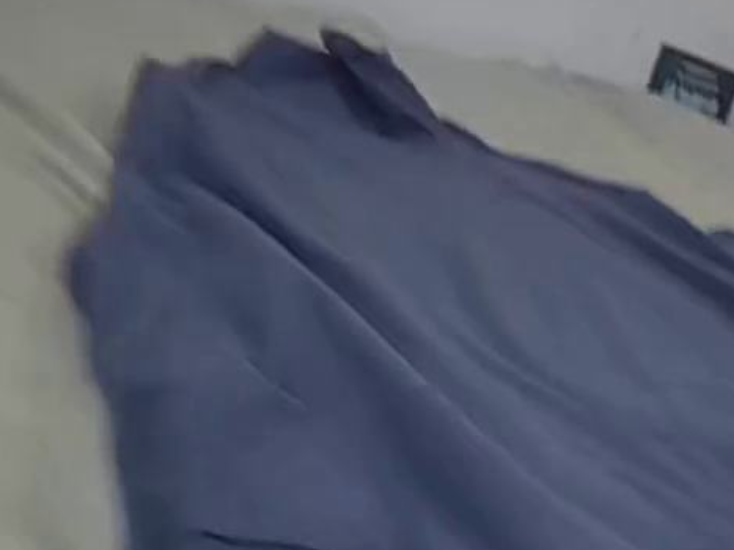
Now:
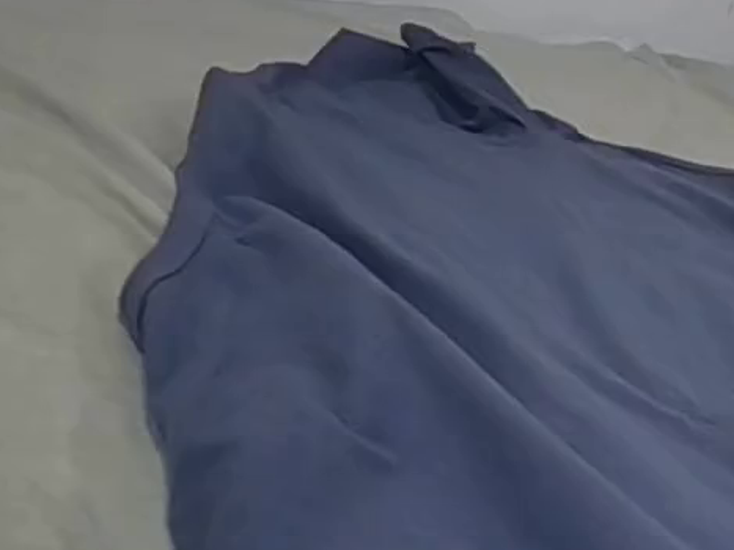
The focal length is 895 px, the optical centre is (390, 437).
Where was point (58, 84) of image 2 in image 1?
[0, 63]
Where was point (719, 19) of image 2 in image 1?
[627, 42]
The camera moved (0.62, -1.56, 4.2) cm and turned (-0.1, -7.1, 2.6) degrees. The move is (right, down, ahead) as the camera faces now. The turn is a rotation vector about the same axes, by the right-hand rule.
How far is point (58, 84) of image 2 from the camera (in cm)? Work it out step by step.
Match in image 1: (0, 63)
Lens distortion: too large to triangulate
Depth ≈ 49.8 cm
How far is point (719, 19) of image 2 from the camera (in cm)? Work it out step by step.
Match in image 1: (627, 42)
Lens distortion: too large to triangulate
Depth ≈ 122.1 cm
